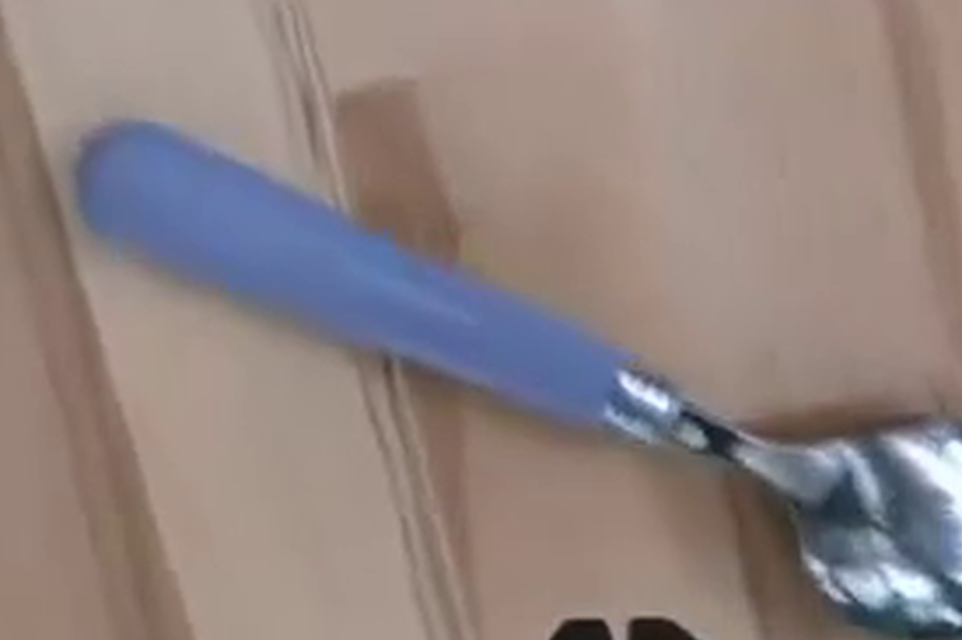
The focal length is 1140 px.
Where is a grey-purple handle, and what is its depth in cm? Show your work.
Location: (180, 204)
Endpoints: (82, 159), (605, 403)
Size in the image = √((605 − 82)² + (403 − 159)²) = 577 px
Actual size ≈ 8.5 cm
Distance from the camera = focal length × actual size / size in the image = 1140 × 8.5 / 577 = 16.8 cm
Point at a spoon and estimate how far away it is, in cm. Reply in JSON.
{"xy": [939, 529], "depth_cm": 17.3}
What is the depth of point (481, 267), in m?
0.171
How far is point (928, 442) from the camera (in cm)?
17.3
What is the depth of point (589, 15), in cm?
16.4
